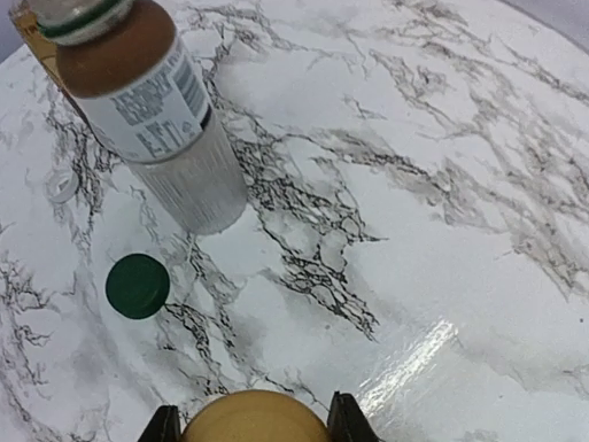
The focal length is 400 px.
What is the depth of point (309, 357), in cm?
19.8
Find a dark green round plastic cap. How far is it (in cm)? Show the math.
Location: (137, 284)
Edge pixels: (115, 309), (160, 263)
Apparent span = √((160 - 115)² + (309 - 263)²) = 64 px
Real span ≈ 4.0 cm
Distance = focal length × real span / apparent span = 400 × 4.0 / 64 = 25.0 cm
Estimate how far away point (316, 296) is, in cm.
21.2
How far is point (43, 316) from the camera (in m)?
0.251
